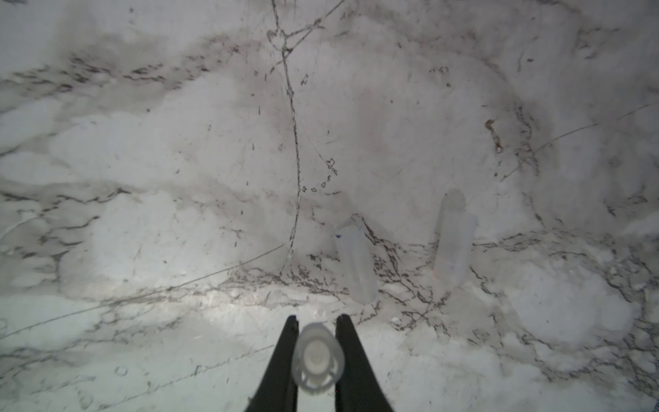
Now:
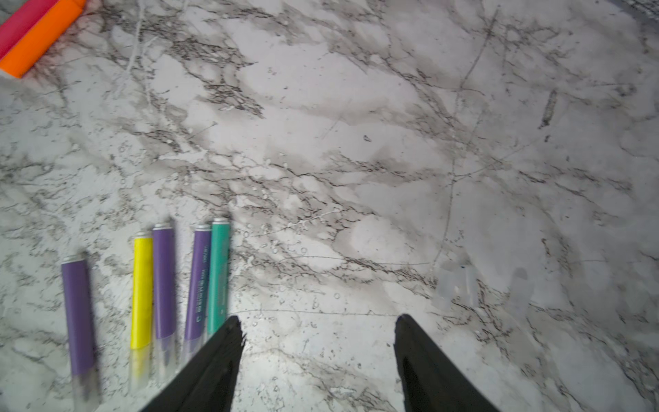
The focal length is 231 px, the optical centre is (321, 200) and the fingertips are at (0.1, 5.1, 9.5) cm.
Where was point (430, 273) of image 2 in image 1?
[290, 263]
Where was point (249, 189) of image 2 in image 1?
out of view
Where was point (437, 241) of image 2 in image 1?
[286, 198]
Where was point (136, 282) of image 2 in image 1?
out of view
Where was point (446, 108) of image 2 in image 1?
out of view
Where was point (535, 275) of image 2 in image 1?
[478, 193]
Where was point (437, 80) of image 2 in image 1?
out of view
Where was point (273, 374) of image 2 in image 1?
out of view
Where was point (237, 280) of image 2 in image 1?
out of view
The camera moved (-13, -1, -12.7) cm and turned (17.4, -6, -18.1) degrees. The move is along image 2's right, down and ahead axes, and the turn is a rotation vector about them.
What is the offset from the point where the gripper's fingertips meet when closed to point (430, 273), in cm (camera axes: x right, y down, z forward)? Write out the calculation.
In image 1: (290, 263)
Lens distortion: small
Without the rotation = (290, 263) rotated by (-17.4, 6, 18.1) degrees = (280, 334)
Disparity in x = 280 - 430 = -150 px
Pixels from centre = 280 - 321 = -41 px
Depth = (focal length * move right - pixels from centre * move ahead) / disparity = (231 * (-13) - (-41) * (-12.7)) / (-150) = (-3003 - 520.7) / (-150) = -3523.7 / (-150) = 23.5 cm
Right of the camera: about 11.2 cm
Down from the camera: about 7.0 cm
From the fingertips = (right, down, depth) - fingertips = (11.2, 7.0, 23.5) - (0.1, 5.1, 9.5) = (11.1, 1.9, 14.0) cm
Between the fingers? no
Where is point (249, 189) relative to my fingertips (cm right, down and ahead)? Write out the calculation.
In image 1: out of view, so can't triangulate
Depth: about 23.7 cm
Right of the camera = (x - centre x) * depth / focal length = (249 - 321) * 23.7 / 231 = -7.4 cm
Down from the camera = (y - centre y) * depth / focal length = (189 - 200) * 23.7 / 231 = -1.1 cm
From the fingertips = (right, down, depth) - fingertips = (-7.4, -1.1, 23.7) - (0.1, 5.1, 9.5) = (-7.5, -6.2, 14.2) cm
Between the fingers? no
